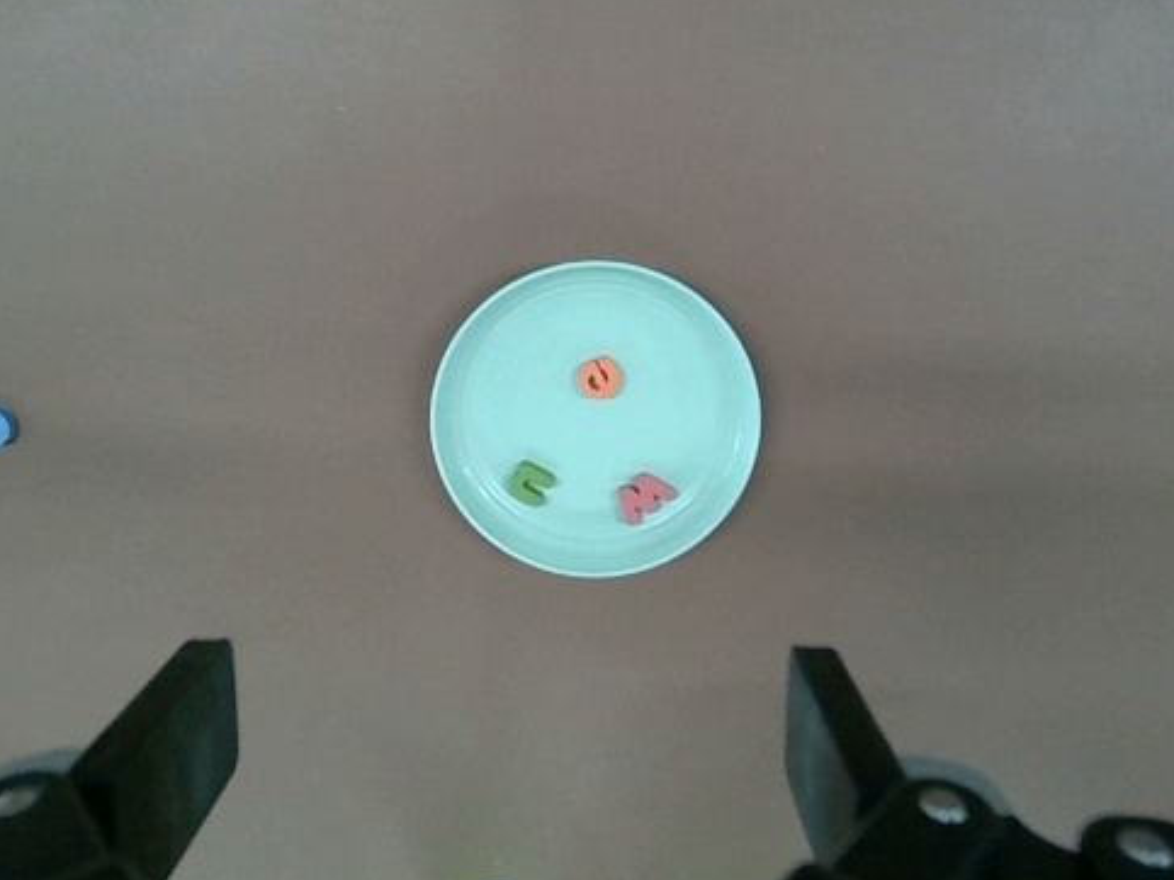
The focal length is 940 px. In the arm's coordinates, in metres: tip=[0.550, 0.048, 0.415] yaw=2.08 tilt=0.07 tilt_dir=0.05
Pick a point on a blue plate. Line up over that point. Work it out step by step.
Blue plate: pixel (514, 404)
Going straight down, the gripper lands at: (577, 304)
Gap right in the image ≈ -0.040 m
Gap up in the image ≈ -0.064 m
Image right, in the arm's axes = (cos(yaw), sin(yaw)) = (cos(2.08), sin(2.08)) = (-0.487, 0.873)
Image up, in the arm's axes = (-sin(yaw), cos(yaw)) = (-0.873, -0.487)
Move = gap right × image right + gap up × image up = -0.040 × (-0.487, 0.873) + (-0.064) × (-0.873, -0.487) = (0.075, -0.004) m
New position = tip + move = (0.550, 0.048) + (0.075, -0.004) = (0.625, 0.044) m
Distance to move = √(0.075² + (-0.004)²) = 0.075 m
Lined up before the move (within 0.02 m)? 0.075 ≥ 0.02, so no
